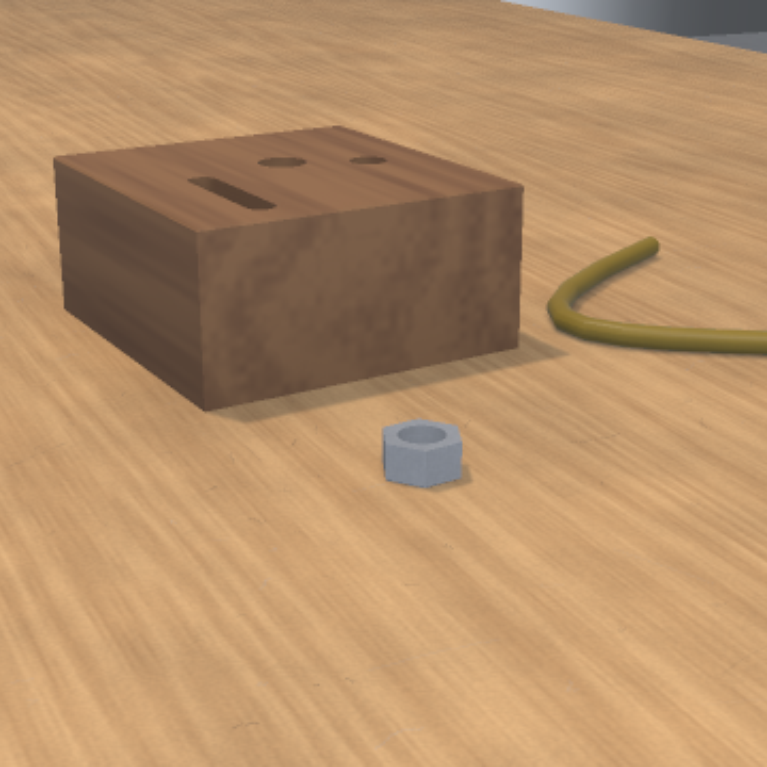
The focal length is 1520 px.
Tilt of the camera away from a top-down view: 70°
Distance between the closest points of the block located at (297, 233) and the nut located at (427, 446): 0.038 m
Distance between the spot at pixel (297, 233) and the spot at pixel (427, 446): 0.056 m
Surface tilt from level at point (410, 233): 90°
